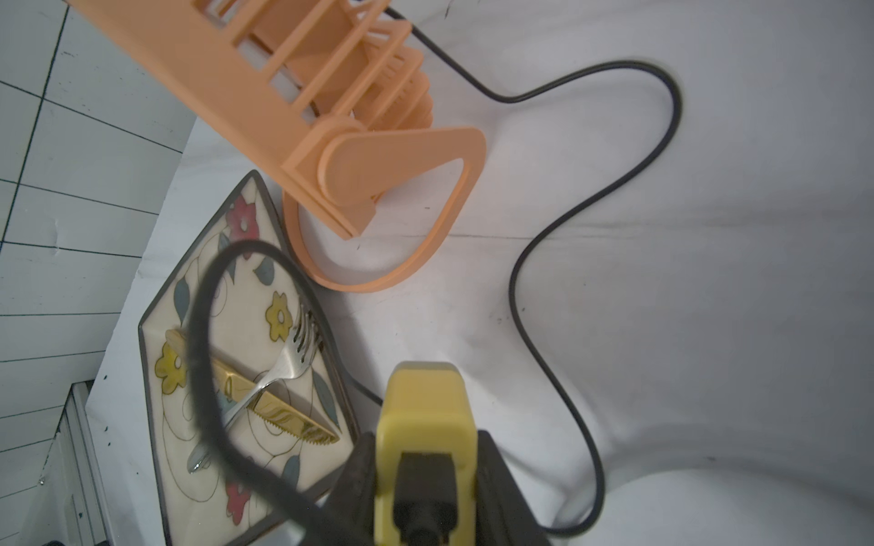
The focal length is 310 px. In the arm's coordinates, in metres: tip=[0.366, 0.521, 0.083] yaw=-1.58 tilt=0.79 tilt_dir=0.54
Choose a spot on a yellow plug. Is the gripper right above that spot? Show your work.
Yellow plug: at (426, 417)
Going straight down, the gripper lands at: (488, 409)
Offset right in the image: about 0.010 m, after correcting for the viewing angle (in raw pixels, the point is left of the landing spot)
Offset up in the image: about 0.014 m, after correcting for the viewing angle (in raw pixels, the point is below the landing spot)
Image right, in the arm's axes = (cos(yaw), sin(yaw)) = (cos(-1.58), sin(-1.58)) = (-0.009, -1.000)
Image up, in the arm's axes = (-sin(yaw), cos(yaw)) = (1.000, -0.009)
Move = offset right * image right + offset up * image up = 0.010 * (-0.009, -1.000) + 0.014 * (1.000, -0.009) = (0.014, -0.010) m
Target = tip + move = (0.366, 0.521) + (0.014, -0.010) = (0.380, 0.511) m
Distance to move = sqrt(0.014^2 + (-0.010)^2) = 0.017 m
Lined up (within 0.02 m)? 0.017 < 0.02, so yes
